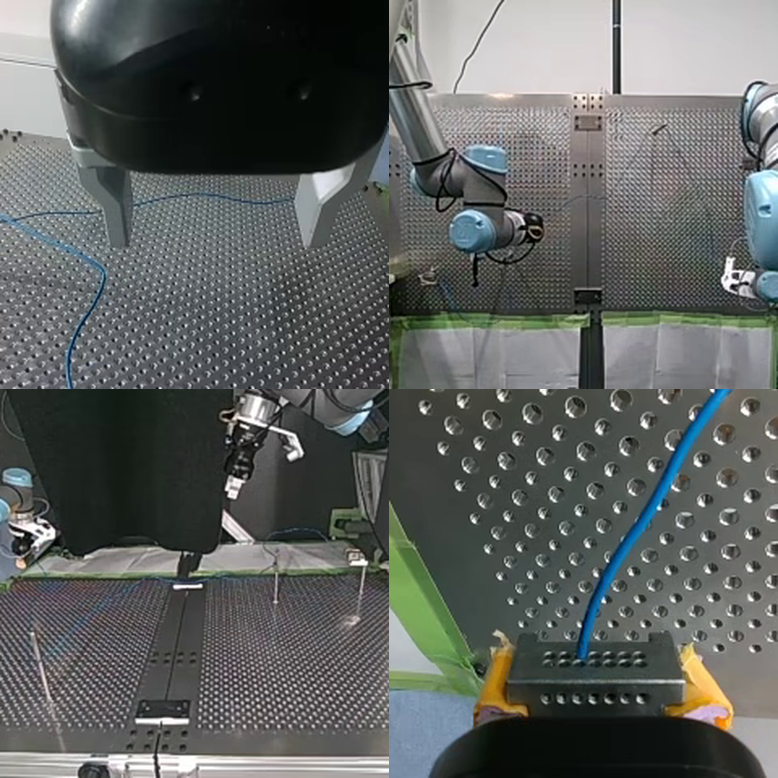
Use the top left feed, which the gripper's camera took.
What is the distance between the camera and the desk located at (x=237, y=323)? 62.4 centimetres
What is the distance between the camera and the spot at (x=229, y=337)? 59.7 centimetres
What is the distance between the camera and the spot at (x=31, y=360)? 52.8 centimetres
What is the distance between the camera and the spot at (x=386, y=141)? 122.6 centimetres
